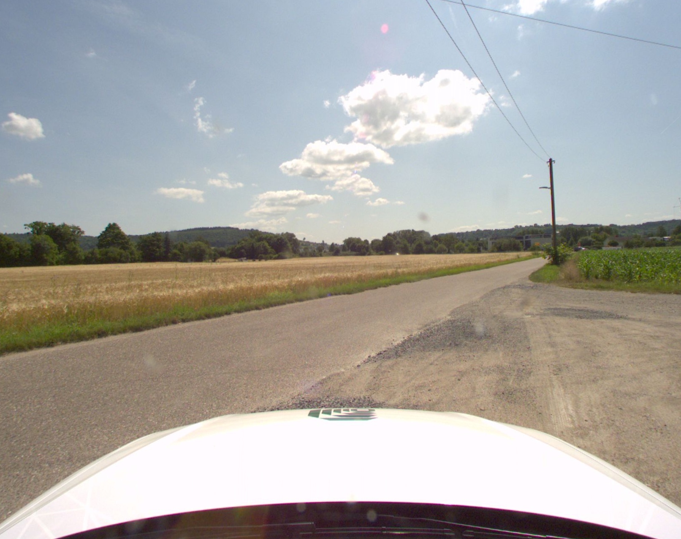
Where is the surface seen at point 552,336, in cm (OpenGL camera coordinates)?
(349, -108, -683)

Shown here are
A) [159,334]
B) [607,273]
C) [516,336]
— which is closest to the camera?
[516,336]

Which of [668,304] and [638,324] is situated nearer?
[638,324]

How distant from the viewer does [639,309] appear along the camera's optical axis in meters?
9.66

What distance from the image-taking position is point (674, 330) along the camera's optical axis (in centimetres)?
731

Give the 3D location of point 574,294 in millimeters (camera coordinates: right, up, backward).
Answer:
(7282, -752, -12881)

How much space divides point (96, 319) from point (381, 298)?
7.67 m

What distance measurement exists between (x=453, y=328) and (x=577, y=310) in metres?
3.88

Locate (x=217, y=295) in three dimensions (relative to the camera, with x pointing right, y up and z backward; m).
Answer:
(-3.55, -0.73, -11.81)

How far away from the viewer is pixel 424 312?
33.5 feet

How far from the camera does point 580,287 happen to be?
1483 cm

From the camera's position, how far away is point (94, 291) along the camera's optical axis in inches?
448

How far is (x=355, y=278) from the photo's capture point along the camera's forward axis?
728 inches

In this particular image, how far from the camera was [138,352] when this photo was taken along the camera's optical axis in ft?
20.7

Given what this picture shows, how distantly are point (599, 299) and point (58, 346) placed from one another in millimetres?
12823

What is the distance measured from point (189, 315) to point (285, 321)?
2.18 m

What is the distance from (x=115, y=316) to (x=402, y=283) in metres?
12.8

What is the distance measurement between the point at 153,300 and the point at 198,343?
402 cm

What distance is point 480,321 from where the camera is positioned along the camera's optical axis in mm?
8361

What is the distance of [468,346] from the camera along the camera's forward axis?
6298 mm

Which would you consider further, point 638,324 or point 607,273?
point 607,273

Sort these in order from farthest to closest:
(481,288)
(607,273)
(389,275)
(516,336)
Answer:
1. (389,275)
2. (607,273)
3. (481,288)
4. (516,336)

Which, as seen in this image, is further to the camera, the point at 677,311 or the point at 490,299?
the point at 490,299
